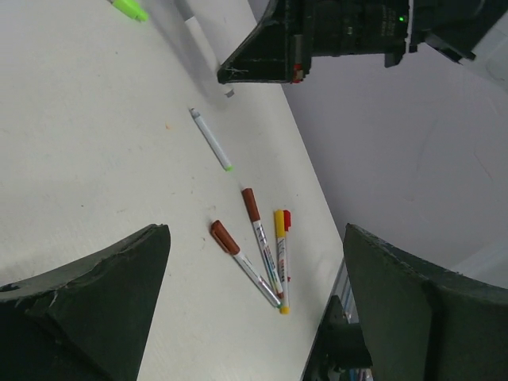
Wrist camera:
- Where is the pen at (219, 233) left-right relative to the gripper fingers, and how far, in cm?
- Left by 3.6 centimeters
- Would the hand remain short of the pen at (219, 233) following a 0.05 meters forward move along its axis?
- Yes
